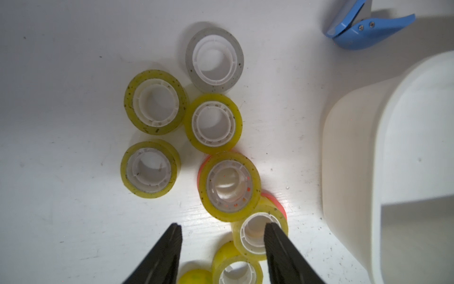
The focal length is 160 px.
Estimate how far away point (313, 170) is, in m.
0.161
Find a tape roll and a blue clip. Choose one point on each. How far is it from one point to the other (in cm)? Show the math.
Tape roll: pixel (156, 101), depth ≈ 14.1 cm
Blue clip: pixel (355, 31), depth ≈ 13.0 cm
Gap across the image ≈ 17.5 cm
Depth gap = 14.1 - 13.0 = 1.1 cm
Total distance = √(gap across the image² + depth gap²) = √(17.5² + 1.1²) = 17.5 cm
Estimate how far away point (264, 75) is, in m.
0.148
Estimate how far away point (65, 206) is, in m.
0.145
